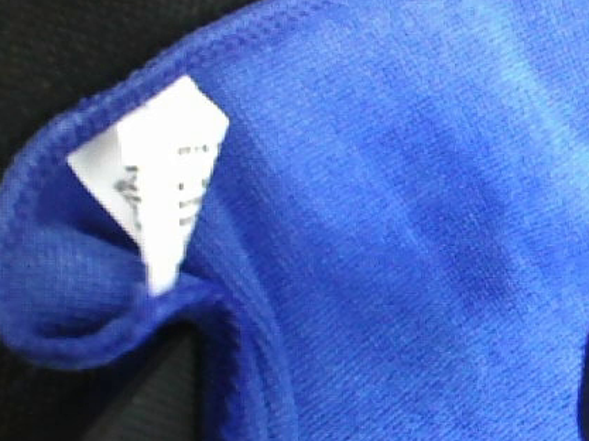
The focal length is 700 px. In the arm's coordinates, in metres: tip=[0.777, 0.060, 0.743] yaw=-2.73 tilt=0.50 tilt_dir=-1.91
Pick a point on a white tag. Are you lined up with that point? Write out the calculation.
White tag: pixel (156, 185)
Spot straight below the gripper: (367, 357)
Error right in the picture: about -0.040 m
Error up in the picture: about 0.032 m
Picture right, in the arm's axes = (cos(yaw), sin(yaw)) = (cos(-2.73), sin(-2.73)) = (-0.916, -0.400)
Picture up, in the arm's axes = (-sin(yaw), cos(yaw)) = (0.400, -0.916)
Move = error right * picture right + error up * picture up = -0.040 * (-0.916, -0.400) + 0.032 * (0.400, -0.916) = (0.049, -0.013) m
Target = tip + move = (0.777, 0.060) + (0.049, -0.013) = (0.826, 0.047) m
Distance to move = sqrt(0.049^2 + (-0.013)^2) = 0.051 m
Lined up (within 0.02 m)? 0.051 >= 0.02, so no
